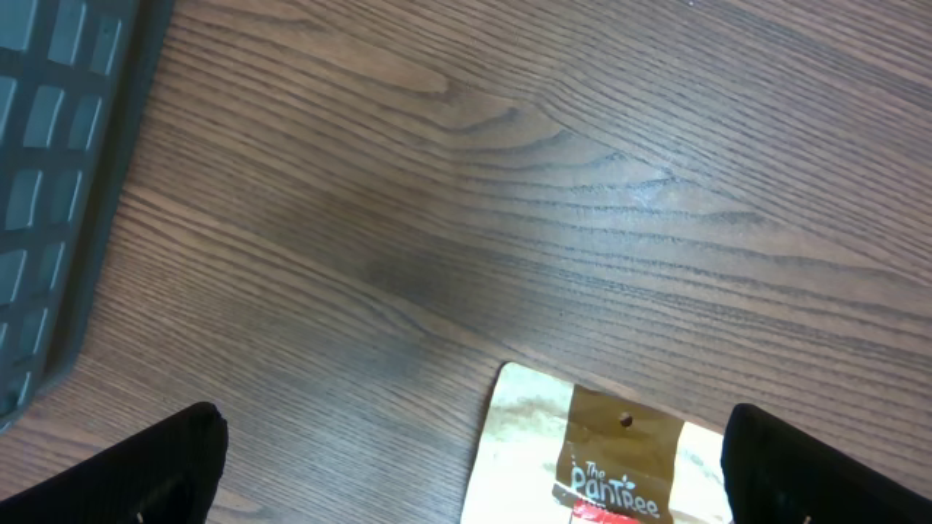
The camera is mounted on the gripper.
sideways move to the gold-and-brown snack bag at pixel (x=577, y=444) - right: 6.2 centimeters
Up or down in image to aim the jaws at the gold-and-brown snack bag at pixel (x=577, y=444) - down
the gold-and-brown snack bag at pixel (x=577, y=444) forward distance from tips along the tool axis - 12.3 centimeters
